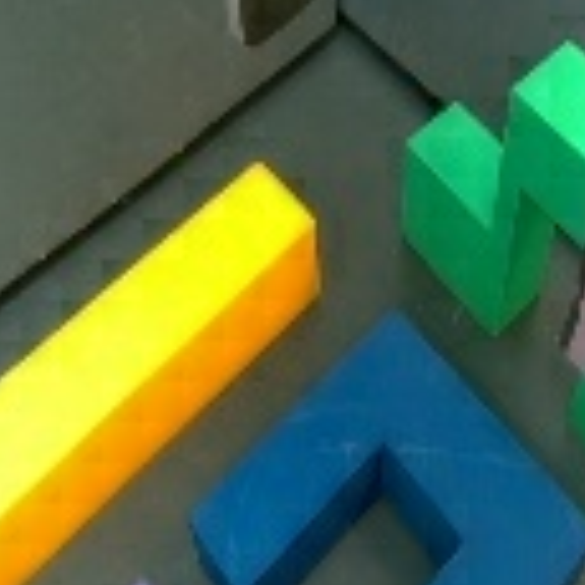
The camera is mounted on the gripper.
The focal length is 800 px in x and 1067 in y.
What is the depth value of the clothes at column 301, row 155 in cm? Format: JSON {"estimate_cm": null}
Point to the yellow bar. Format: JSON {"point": [68, 414]}
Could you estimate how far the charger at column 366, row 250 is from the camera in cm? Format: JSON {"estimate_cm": null}
